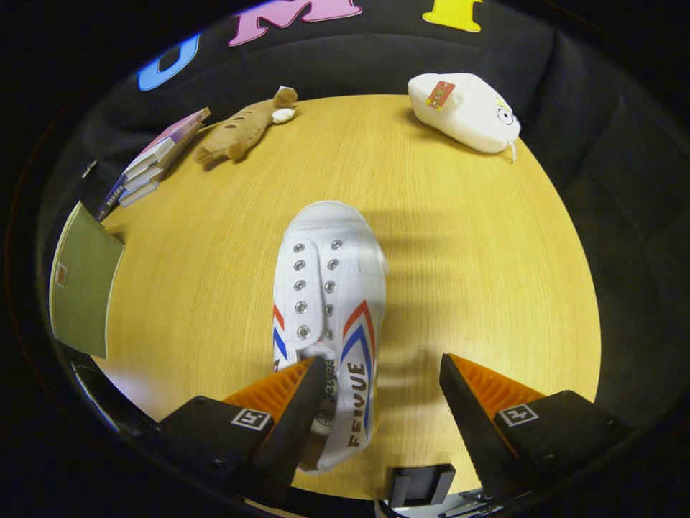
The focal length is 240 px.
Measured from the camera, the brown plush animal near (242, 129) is 33 cm away.
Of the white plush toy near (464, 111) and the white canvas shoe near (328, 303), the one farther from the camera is the white plush toy.
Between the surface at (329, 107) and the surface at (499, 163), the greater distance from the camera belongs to the surface at (329, 107).
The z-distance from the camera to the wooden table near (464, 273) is 20 cm.
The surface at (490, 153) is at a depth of 29 cm.
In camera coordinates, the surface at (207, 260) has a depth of 26 cm.
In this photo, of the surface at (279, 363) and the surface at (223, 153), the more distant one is the surface at (223, 153).
